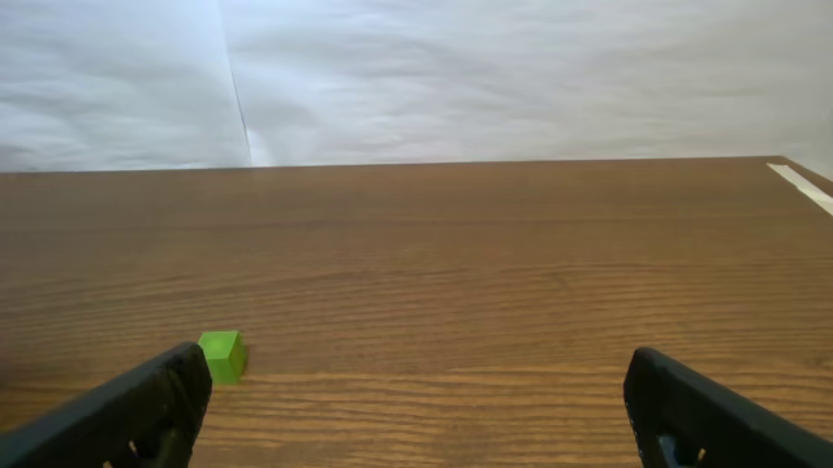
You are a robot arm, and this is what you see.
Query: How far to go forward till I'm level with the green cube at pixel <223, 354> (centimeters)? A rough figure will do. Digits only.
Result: 15
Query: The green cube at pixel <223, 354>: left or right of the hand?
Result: left
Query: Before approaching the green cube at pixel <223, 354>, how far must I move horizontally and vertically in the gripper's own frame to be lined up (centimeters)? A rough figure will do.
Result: 14 to the left, 14 down
